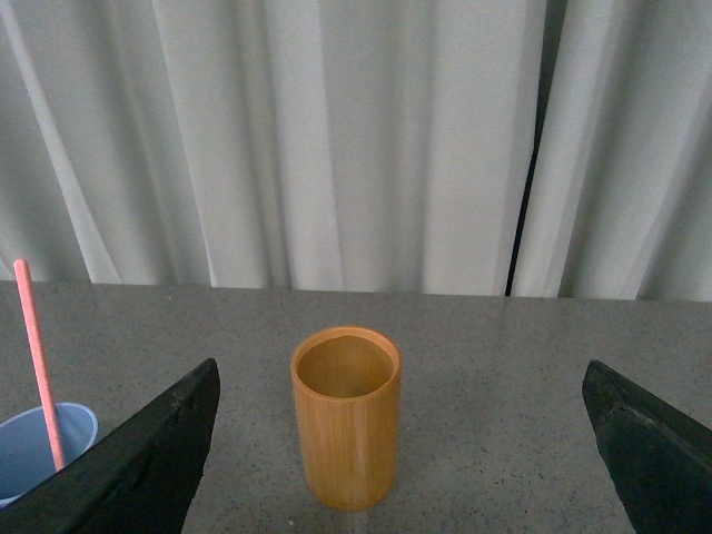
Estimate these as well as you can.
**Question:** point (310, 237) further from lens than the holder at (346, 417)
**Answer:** yep

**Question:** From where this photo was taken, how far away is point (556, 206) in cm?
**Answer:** In camera coordinates, point (556, 206) has a depth of 55.7cm.

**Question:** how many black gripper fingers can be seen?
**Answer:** two

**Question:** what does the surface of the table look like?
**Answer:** it's dark grey with a fine speckled texture.

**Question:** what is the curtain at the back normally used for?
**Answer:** blocking light or giving privacy

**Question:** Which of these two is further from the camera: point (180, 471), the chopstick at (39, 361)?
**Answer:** When point (180, 471) and the chopstick at (39, 361) are compared by camera distance, the farther is the chopstick at (39, 361).

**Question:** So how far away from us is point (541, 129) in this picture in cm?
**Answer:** Along the camera's viewing axis, point (541, 129) is 54.5cm out.

